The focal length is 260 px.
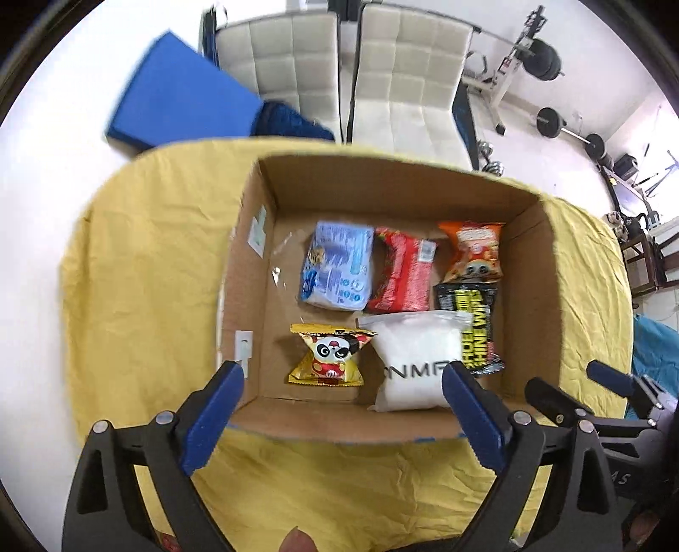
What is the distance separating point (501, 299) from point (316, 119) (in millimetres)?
780

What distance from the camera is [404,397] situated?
8.98 inches

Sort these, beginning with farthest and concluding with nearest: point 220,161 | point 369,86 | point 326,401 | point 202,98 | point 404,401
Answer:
point 369,86
point 202,98
point 220,161
point 326,401
point 404,401

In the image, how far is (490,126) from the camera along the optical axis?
132.9 centimetres

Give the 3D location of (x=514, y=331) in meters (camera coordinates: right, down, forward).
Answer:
(0.219, 0.055, 0.275)

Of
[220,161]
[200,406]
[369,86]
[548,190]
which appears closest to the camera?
[200,406]

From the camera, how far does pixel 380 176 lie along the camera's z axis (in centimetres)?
24.6

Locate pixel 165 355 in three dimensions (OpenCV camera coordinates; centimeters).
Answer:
(-22.8, 8.6, 27.0)

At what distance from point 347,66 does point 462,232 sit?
0.97 m

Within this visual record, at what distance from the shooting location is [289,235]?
0.31 m

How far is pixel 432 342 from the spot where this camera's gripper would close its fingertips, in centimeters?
13.5

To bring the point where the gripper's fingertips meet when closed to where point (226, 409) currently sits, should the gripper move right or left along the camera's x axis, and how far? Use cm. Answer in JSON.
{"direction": "left", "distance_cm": 4.6}

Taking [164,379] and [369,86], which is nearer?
[164,379]

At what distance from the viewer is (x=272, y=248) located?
0.995ft

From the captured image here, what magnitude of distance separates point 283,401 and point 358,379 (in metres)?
0.09

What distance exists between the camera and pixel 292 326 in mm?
243

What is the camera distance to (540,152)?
131.7cm

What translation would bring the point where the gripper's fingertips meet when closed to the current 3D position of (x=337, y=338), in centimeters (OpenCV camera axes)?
(-0.4, 1.2, 10.7)

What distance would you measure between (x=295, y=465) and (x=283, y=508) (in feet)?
0.24

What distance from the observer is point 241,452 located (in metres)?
0.25

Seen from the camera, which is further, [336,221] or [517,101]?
[517,101]

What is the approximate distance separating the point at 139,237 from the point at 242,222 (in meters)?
0.23

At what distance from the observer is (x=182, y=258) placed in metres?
0.30

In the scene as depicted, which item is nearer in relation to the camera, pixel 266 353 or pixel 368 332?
pixel 368 332

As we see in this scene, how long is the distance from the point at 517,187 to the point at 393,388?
0.832 ft

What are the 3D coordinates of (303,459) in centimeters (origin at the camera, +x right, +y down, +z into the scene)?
(-4.6, 20.2, 25.7)

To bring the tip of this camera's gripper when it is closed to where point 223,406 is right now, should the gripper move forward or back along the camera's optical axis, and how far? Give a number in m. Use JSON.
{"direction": "back", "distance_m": 0.044}
